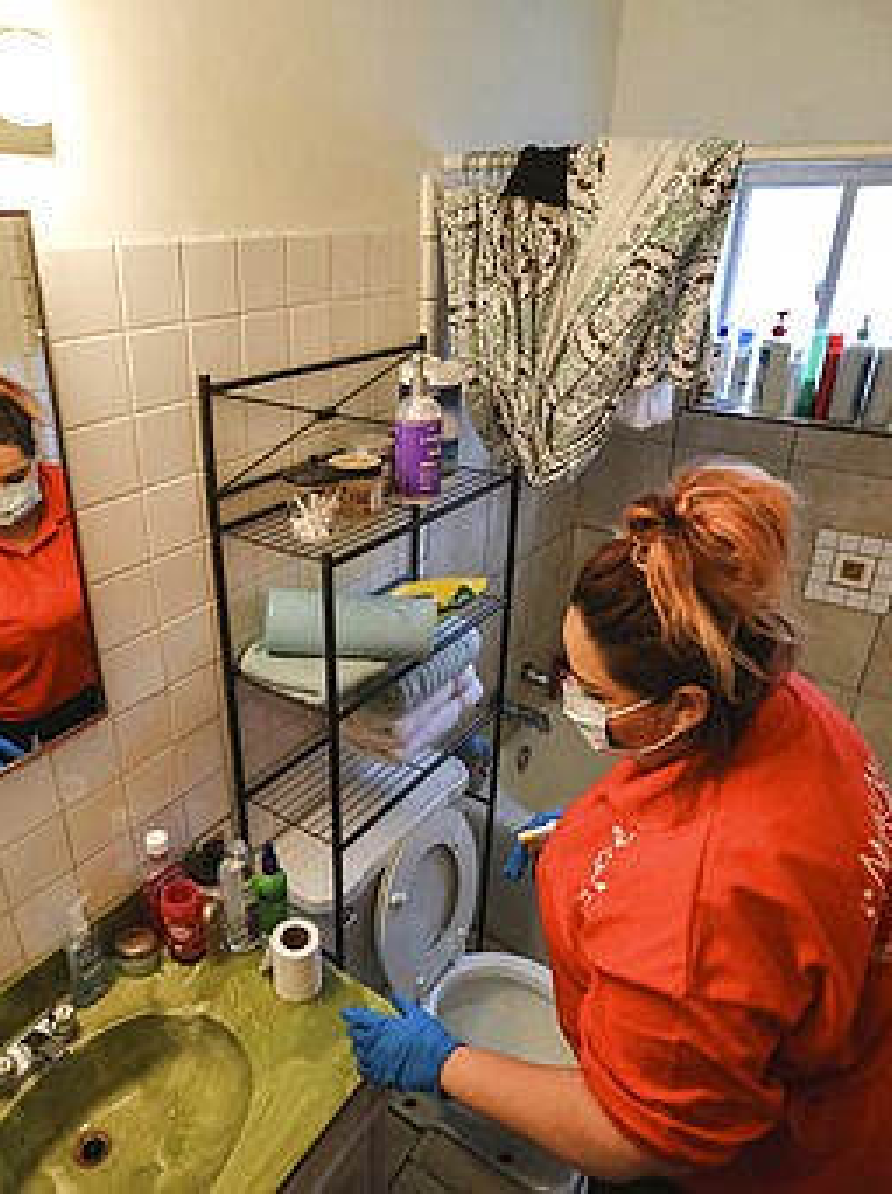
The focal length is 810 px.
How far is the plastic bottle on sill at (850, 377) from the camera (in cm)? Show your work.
Opposite edges: (867, 317), (842, 424)
Actual size ≈ 25.5 cm
Size in pixels = sqrt((867 - 842)^2 + (424 - 317)^2) = 110 px
Depth = focal length * actual size / size in pixels = 810 * 25.5 / 110 = 187.8 cm
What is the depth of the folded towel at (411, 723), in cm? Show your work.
Opposite edges: (346, 744), (484, 689)
Actual size ≈ 27.2 cm
Size in pixels = sqrt((484 - 346)^2 + (744 - 689)^2) = 149 px
Depth = focal length * actual size / size in pixels = 810 * 27.2 / 149 = 147.9 cm
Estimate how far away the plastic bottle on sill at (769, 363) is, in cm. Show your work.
Opposite edges: (779, 310), (768, 417)
Actual size ≈ 25.9 cm
Size in pixels = sqrt((779 - 768)^2 + (417 - 310)^2) = 108 px
Depth = focal length * actual size / size in pixels = 810 * 25.9 / 108 = 194.2 cm
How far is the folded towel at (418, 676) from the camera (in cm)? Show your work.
Opposite edges: (369, 707), (480, 634)
Actual size ≈ 23.6 cm
Size in pixels = sqrt((480 - 369)^2 + (707 - 634)^2) = 133 px
Depth = focal length * actual size / size in pixels = 810 * 23.6 / 133 = 143.7 cm
